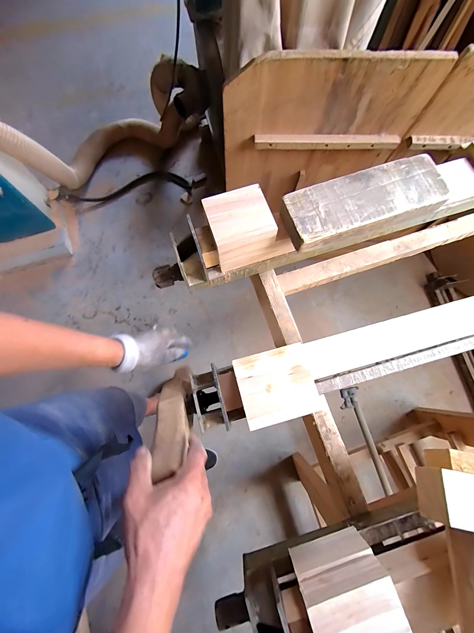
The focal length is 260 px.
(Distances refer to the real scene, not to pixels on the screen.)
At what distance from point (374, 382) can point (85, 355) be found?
1.25m

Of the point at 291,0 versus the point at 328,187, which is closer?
the point at 328,187

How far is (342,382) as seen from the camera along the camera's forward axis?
19.89 inches

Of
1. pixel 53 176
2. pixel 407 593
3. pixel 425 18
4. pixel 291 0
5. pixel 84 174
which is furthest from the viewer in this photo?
pixel 84 174

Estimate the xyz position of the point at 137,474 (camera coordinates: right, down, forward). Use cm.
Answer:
(-11.8, 18.8, 30.7)

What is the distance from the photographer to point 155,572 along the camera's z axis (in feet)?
0.81

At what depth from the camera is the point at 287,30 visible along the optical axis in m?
0.65

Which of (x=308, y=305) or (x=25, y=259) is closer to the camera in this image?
(x=308, y=305)

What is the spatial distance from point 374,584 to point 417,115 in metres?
0.94

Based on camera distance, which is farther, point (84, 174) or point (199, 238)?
point (84, 174)

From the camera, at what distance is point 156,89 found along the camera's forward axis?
1329 mm

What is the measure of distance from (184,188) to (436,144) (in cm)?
126.5

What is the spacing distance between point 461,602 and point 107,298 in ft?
5.33

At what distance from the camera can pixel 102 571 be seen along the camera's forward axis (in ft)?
1.47

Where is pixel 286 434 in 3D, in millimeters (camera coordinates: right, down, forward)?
(219, 524, 1150)

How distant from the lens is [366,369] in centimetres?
51.1

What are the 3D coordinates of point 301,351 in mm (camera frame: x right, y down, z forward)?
(103, 57, 416)

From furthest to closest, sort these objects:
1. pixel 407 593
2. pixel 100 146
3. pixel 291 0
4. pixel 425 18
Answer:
1. pixel 100 146
2. pixel 425 18
3. pixel 291 0
4. pixel 407 593

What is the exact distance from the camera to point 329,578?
1.182 feet

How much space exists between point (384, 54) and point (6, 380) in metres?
1.53

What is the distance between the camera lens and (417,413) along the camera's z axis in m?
1.13

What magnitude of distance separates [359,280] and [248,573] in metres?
1.30

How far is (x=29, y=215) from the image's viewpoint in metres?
1.31
